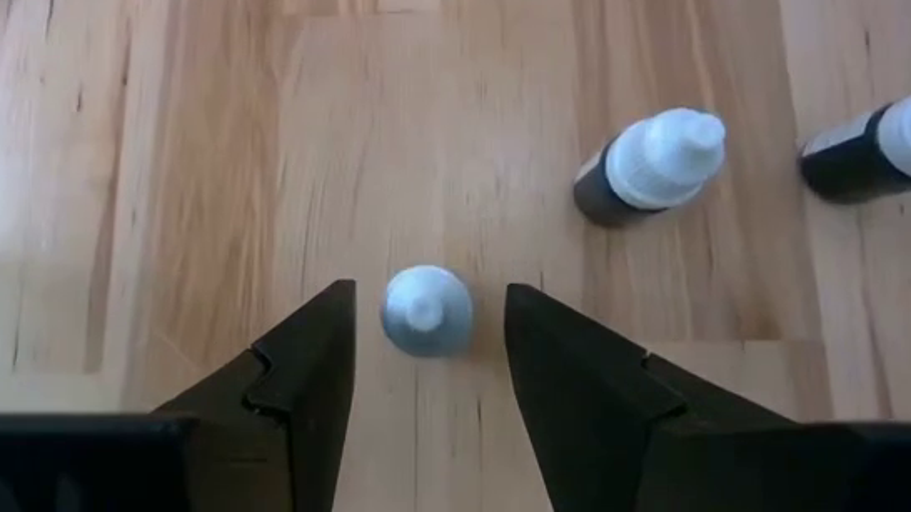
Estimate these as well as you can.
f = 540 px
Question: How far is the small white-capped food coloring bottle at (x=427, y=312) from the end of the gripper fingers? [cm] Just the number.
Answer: 0.7

